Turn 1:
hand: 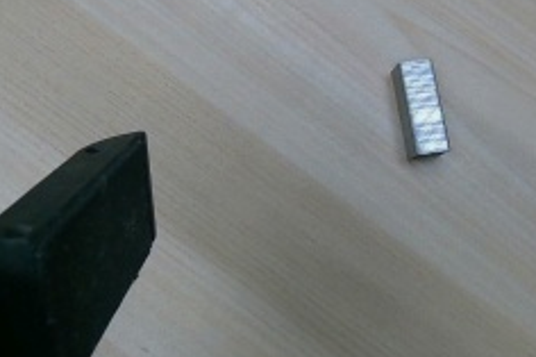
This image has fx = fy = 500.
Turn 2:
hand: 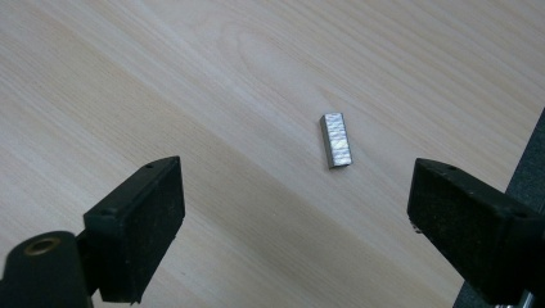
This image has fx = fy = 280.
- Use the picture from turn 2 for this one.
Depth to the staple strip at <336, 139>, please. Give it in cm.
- 17.6 cm
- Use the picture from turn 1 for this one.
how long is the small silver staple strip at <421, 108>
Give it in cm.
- 3.5 cm
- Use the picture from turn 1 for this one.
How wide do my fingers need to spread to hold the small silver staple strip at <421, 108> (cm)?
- 1.4 cm
